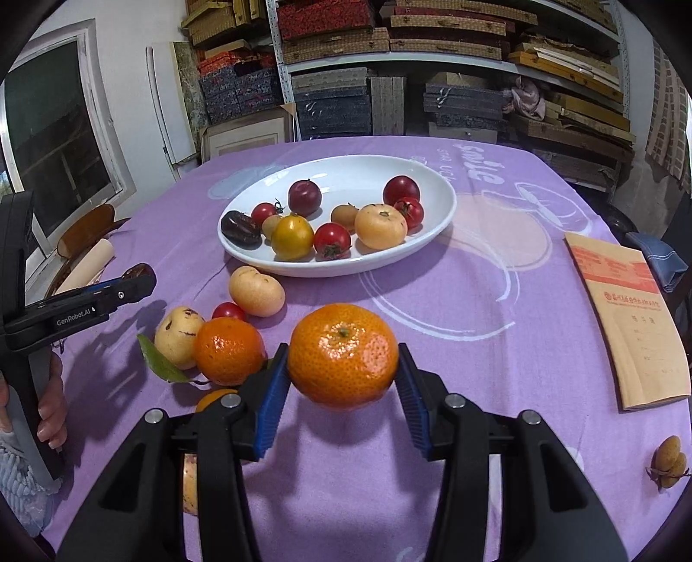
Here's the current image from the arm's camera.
1. what is distance of the green leaf @ (160, 363) to the camera
a) 0.135 meters
b) 0.720 meters
c) 0.412 meters
d) 0.236 meters
a
2. Of the pale yellow fruit @ (256, 291) and the surface at (520, 237), is the latter farther from the camera?
a) No
b) Yes
b
3. What distance is there between the spotted pale fruit @ (178, 331) and the white oval dish @ (346, 173)?
a) 0.301 meters
b) 0.185 meters
a
4. how far away is the spotted pale fruit @ (178, 331) from the camera in this shot
a) 0.155 meters
b) 0.312 meters
a
5. Say whether the white oval dish @ (346, 173) sits closer to the lens than the mandarin @ (343, 356) does.
a) Yes
b) No
b
6. Which one is farther, camera-wise: the surface at (478, 306) or the surface at (487, 209)?
a) the surface at (487, 209)
b) the surface at (478, 306)
a
